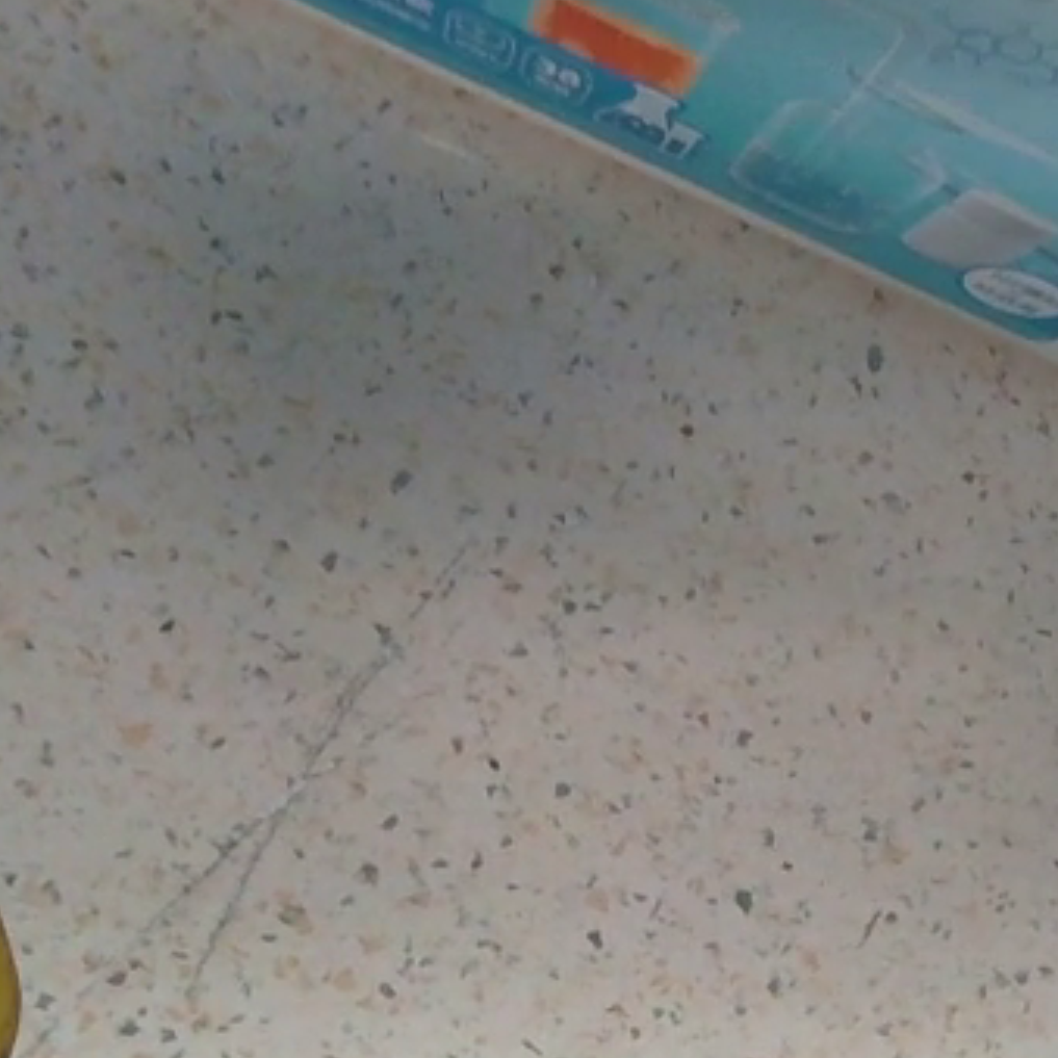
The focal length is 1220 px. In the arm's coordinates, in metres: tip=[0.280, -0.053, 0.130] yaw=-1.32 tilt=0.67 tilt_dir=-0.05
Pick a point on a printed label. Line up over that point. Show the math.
Printed label: at (797, 57)
Spot straight below the gripper: (413, 831)
Offset right in the picture ~ 0.043 m
Offset up in the picture ~ 0.108 m
Picture right, in the arm's axes = (cos(yaw), sin(yaw)) = (cos(-1.32), sin(-1.32)) = (0.248, -0.969)
Picture up, in the arm's axes = (-sin(yaw), cos(yaw)) = (0.969, 0.248)
Move = offset right * picture right + offset up * picture up = 0.043 * (0.248, -0.969) + 0.108 * (0.969, 0.248) = (0.115, -0.015) m
New position = tip + move = (0.280, -0.053) + (0.115, -0.015) = (0.395, -0.068) m
Distance to move = sqrt(0.115**2 + (-0.015)**2) = 0.116 m
Lined up before the move (within 0.02 m)? 0.116 >= 0.02, so no
